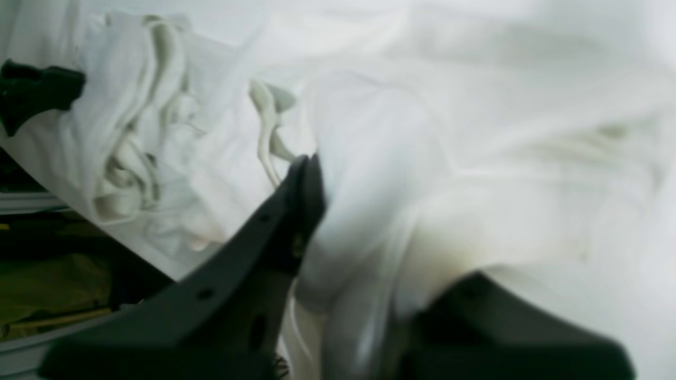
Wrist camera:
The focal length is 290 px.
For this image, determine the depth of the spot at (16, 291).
68.6 centimetres

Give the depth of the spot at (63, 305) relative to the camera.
73.1 centimetres

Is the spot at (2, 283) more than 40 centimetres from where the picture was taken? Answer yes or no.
yes

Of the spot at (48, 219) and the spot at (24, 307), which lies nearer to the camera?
the spot at (24, 307)

